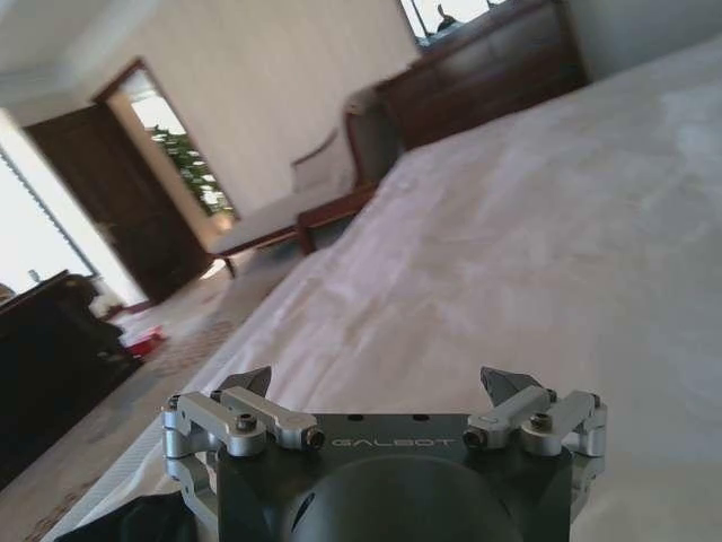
Is the gap between the camera and pixel <477, 169> smaller than 2.2 m? Return a boolean.
true
Is the gap between the camera and pixel <185, 250> smaller than 11 m? Return a boolean.
true
Is the gap between the camera and pixel <183, 274> smaller than 2.2 m? Return a boolean.
false
Is the gap between the camera and pixel <68, 150> smaller than 2.4 m? Return a boolean.
false
Is the gap between the camera and pixel <390, 250> smaller than 2 m? Return a boolean.
true
Is the gap between the camera and pixel <390, 199> smaller than 1.5 m? Return a boolean.
true
